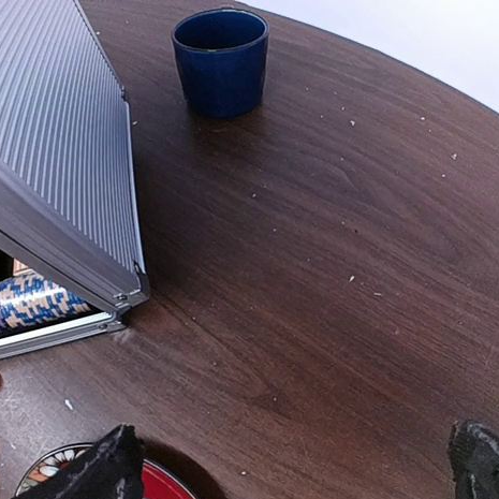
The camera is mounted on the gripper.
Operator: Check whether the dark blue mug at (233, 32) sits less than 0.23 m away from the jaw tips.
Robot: No.
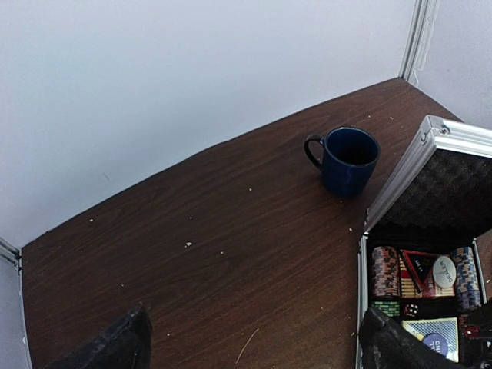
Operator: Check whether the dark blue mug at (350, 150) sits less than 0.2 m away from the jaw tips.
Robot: No.
